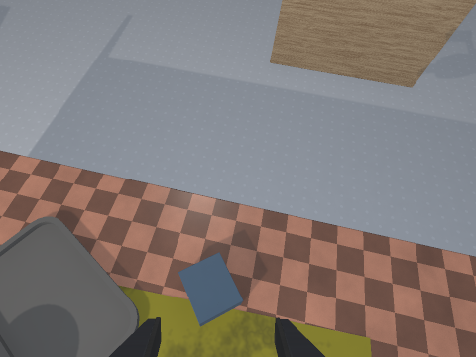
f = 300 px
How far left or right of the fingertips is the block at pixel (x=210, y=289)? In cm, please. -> 0.9 to the left
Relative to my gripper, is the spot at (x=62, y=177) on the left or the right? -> left
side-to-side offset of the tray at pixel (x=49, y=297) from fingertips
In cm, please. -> 19.5 to the left
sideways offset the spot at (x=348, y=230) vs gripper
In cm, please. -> 17.4 to the right
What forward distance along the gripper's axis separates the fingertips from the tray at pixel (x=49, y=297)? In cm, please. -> 21.1
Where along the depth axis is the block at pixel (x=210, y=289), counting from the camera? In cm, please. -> 32.1
